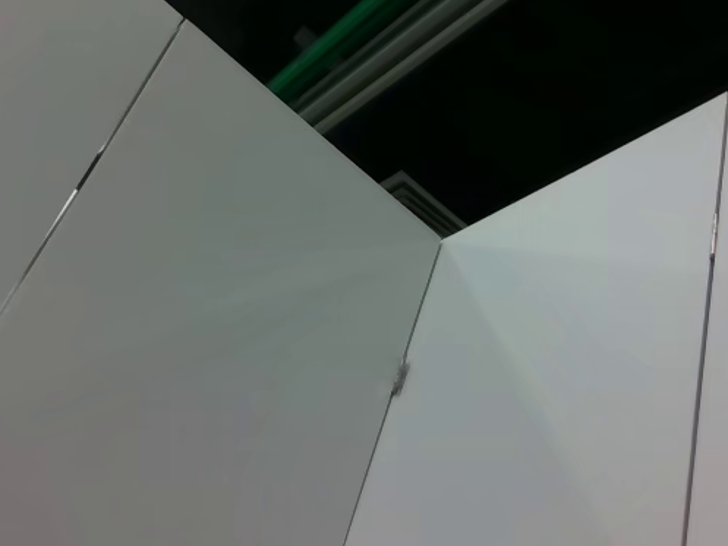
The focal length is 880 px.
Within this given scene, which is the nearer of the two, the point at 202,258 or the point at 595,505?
the point at 595,505

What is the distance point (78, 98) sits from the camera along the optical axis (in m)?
0.78

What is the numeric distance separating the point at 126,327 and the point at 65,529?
171 mm

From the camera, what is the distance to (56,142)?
0.76 m

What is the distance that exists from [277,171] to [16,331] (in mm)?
317

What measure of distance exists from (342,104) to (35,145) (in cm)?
169.1

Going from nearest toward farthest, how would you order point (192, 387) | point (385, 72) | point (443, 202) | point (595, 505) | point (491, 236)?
point (595, 505), point (192, 387), point (491, 236), point (385, 72), point (443, 202)

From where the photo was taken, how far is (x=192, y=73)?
34.22 inches

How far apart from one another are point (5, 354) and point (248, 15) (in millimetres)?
1940

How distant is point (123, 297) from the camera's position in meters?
0.76

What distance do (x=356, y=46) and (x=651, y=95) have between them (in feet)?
2.59

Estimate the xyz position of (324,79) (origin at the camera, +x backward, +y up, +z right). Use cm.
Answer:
(-244.9, 53.4, -10.9)

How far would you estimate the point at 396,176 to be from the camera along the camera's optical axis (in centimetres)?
272.3

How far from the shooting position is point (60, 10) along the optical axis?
79.4cm

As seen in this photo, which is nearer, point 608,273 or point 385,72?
point 608,273

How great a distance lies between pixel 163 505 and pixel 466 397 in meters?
0.29

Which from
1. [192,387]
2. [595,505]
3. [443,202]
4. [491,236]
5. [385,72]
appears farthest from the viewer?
[443,202]

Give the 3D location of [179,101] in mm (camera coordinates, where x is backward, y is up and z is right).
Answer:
(-850, 165, -177)

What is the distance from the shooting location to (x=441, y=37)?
2.17 metres

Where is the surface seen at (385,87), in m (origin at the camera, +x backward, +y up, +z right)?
(-2.285, 0.478, 0.056)

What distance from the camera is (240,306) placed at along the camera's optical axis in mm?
834

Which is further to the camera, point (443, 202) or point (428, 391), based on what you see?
point (443, 202)

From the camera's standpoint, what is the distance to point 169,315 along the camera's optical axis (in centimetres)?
78.5
